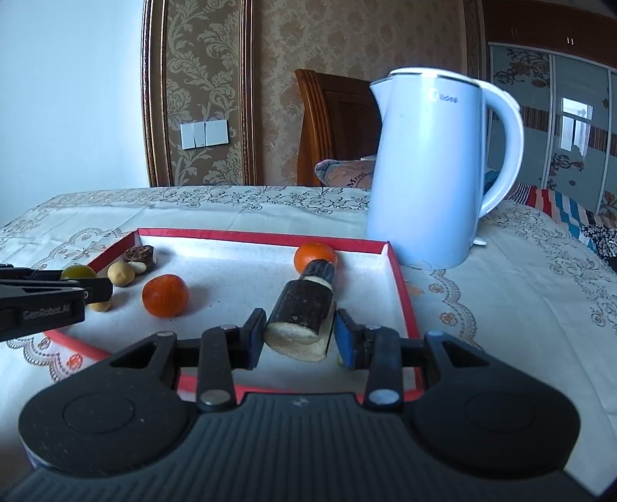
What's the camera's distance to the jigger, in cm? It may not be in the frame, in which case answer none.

none

Give a pixel on a white electric kettle, and its distance along the optical axis in cm. It may not be in the frame, in which case answer none.

(x=432, y=174), 29.1 centimeters

what depth is the point at (x=244, y=375) at
(in cm)

19.0

Locate a pale yellow fruit and estimate the distance from the camera (cm). It may not be in the frame, in which case answer none.

(x=120, y=274), 26.7 centimeters

Does the photo show a red-rimmed tray?

Yes

